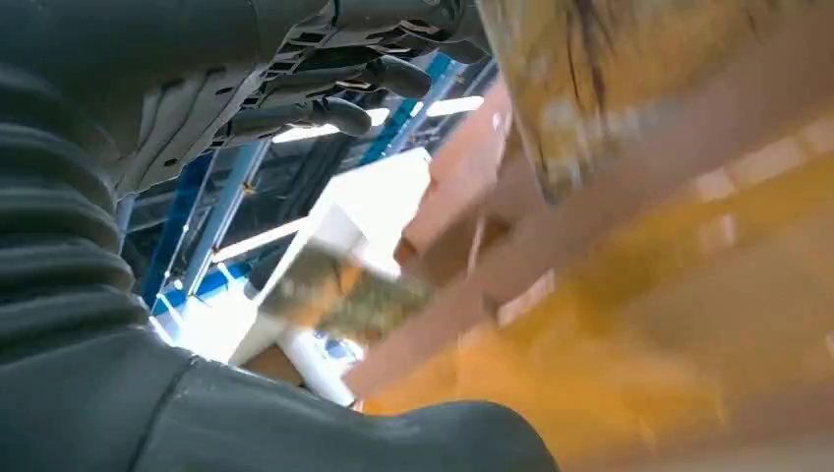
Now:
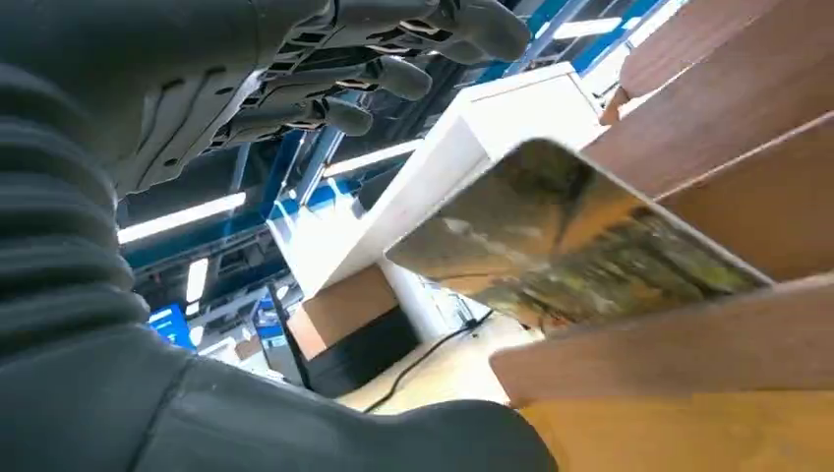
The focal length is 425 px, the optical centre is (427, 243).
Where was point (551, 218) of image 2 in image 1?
[333, 286]
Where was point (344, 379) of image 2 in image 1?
hidden
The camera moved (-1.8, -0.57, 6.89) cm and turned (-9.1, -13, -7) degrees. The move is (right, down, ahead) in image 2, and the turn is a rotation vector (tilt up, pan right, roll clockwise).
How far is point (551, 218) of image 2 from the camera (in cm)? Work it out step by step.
Match in image 1: (333, 286)
Lens distortion: small
Without the rotation = (333, 286) rotated by (9.1, 13, 7) degrees = (431, 212)
Parallax in x = 431 - 551 = -120 px
Pixels from centre = 431 - 427 = 4 px
Depth = (focal length · move right - pixels from centre · move ahead) / parallax = (425 · (-1.8) - 4 · 6.89) / (-120) = (-765 - 27.56) / (-120) = -792.56 / (-120) = 6.6 cm
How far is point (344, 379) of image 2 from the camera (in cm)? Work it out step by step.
Match in image 1: hidden, so can't triangulate
Depth ≈ 90.8 cm
